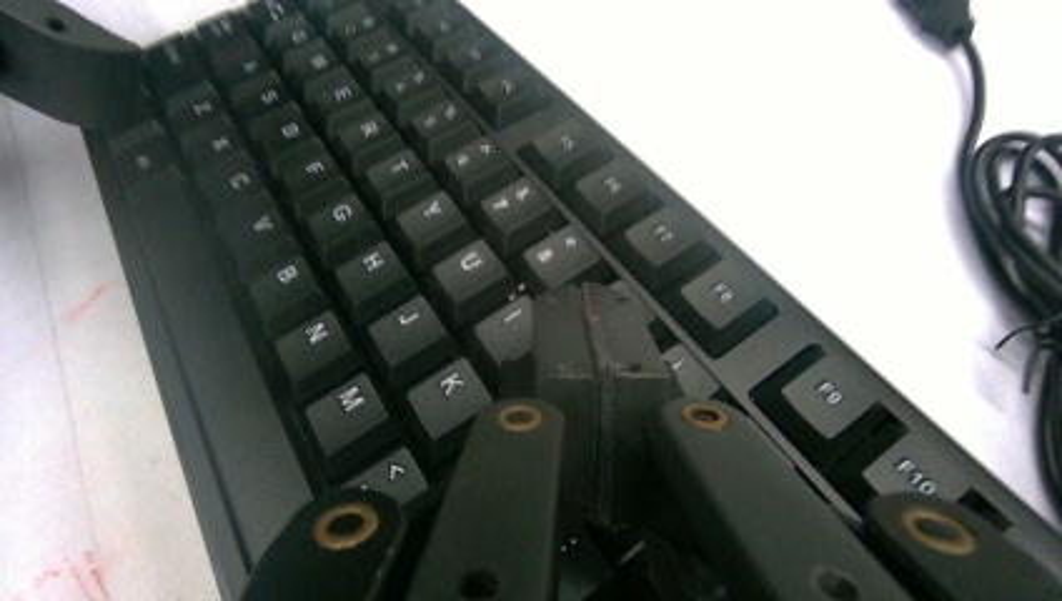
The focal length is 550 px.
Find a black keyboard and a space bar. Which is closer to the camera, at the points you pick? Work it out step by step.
Black keyboard: at (366, 184), depth ≈ 14.4 cm
Space bar: at (249, 446), depth ≈ 11.1 cm
Comparison: 11.1 < 14.4
Closer: space bar
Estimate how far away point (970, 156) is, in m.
0.156
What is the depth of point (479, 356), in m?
0.118
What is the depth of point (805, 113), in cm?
17.5
